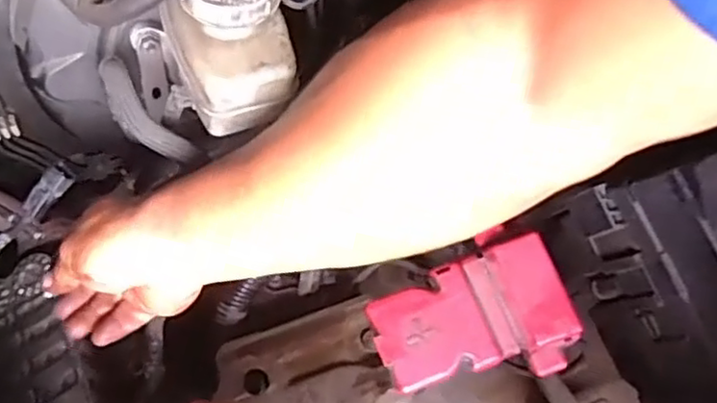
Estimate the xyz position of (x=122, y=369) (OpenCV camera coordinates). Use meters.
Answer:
(-0.199, 0.142, 0.539)

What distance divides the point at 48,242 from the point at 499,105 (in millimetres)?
463

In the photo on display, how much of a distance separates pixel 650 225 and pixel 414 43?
0.177 metres

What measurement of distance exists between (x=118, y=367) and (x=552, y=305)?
14.32 inches

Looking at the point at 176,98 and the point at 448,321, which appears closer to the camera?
the point at 448,321

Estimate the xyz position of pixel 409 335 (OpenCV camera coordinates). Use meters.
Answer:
(0.024, 0.067, 0.342)

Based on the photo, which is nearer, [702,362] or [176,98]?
[702,362]

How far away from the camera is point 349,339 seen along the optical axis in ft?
1.800

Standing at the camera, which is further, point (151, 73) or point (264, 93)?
point (151, 73)

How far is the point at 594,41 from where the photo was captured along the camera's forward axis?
0.246 metres

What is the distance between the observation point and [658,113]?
0.252m

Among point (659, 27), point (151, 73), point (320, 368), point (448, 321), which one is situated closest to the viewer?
point (659, 27)

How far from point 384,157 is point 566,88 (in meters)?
0.082

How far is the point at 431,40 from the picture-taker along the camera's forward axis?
27.1 centimetres

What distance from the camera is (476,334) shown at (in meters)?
0.344

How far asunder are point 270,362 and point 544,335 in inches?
9.73

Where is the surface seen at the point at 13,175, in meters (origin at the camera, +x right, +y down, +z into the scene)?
(-0.387, -0.028, 0.689)

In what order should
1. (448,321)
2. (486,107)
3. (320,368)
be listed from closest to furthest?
(486,107)
(448,321)
(320,368)

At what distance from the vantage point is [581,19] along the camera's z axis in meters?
0.242

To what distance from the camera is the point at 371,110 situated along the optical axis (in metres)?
0.293

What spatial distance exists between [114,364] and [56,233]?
0.439 ft

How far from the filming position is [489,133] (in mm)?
279

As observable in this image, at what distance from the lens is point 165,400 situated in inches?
23.95
